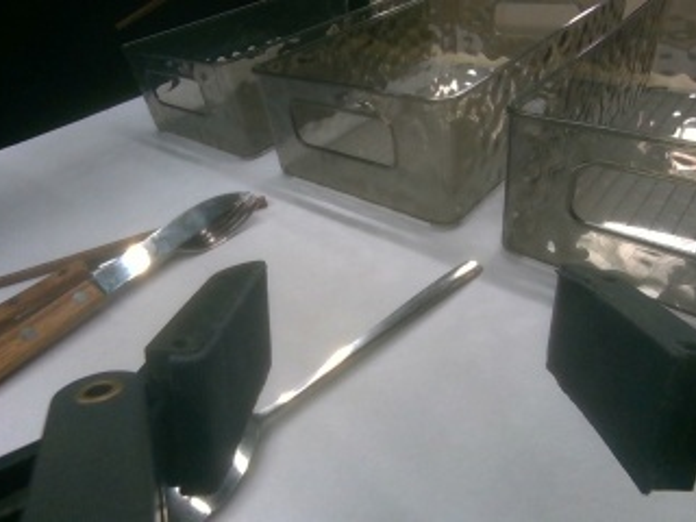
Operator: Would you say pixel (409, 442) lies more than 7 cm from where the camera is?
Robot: yep
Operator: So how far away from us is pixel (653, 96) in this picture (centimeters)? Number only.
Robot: 36.7
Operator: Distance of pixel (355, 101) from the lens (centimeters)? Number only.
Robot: 25.7
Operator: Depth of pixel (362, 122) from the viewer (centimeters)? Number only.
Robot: 27.5
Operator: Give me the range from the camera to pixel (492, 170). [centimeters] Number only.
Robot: 27.9
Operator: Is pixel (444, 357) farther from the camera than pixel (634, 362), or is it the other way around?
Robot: pixel (444, 357)
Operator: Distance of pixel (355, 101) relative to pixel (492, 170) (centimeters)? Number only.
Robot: 9.1
